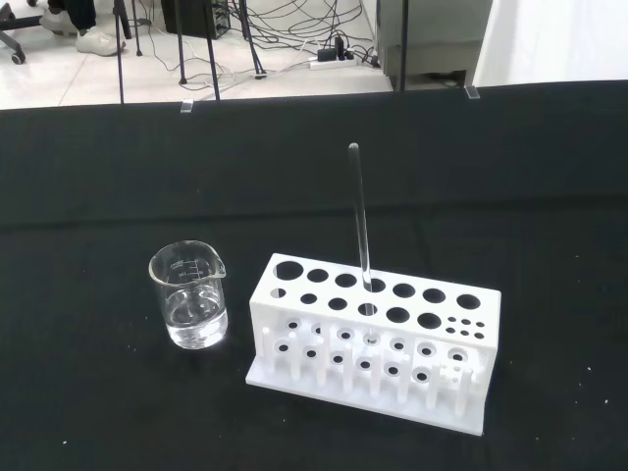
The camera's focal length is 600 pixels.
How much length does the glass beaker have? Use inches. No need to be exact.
The span of the glass beaker along its longest direction is 5 inches.
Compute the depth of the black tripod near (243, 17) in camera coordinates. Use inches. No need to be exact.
Measured from the camera, the black tripod near (243, 17) is 116 inches away.
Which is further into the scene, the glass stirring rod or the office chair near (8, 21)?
Between the office chair near (8, 21) and the glass stirring rod, the one that lies farther from the camera is the office chair.
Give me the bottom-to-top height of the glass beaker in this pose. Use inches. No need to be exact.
The glass beaker rises 4 inches from the table.
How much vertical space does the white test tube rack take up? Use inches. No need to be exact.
The white test tube rack stands 4 inches high.
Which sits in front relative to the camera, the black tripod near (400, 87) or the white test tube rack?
Comparing the black tripod near (400, 87) with the white test tube rack, the nearer to the camera is the white test tube rack.
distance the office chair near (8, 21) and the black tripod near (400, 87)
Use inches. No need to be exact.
The Euclidean distance from the office chair near (8, 21) to the black tripod near (400, 87) measures 85 inches.
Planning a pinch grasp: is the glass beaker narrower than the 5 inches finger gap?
yep
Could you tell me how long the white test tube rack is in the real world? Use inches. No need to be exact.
The span of the white test tube rack along its longest direction is 9 inches.
